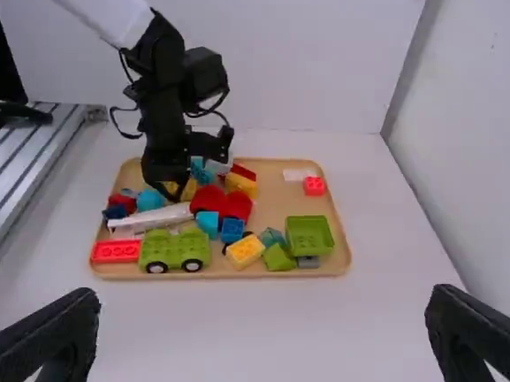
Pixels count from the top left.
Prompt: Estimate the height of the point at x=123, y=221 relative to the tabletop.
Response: 1.6 in

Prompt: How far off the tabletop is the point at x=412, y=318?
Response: 0.0 in

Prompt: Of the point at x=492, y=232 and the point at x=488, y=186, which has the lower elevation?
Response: the point at x=492, y=232

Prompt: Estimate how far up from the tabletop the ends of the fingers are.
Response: 13.3 in

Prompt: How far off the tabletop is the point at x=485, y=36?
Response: 11.3 in

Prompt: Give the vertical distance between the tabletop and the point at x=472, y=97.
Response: 7.9 in

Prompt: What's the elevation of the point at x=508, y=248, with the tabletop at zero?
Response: 3.2 in

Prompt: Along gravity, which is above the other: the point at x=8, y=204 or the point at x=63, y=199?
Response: the point at x=8, y=204

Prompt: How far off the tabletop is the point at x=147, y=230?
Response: 0.7 in

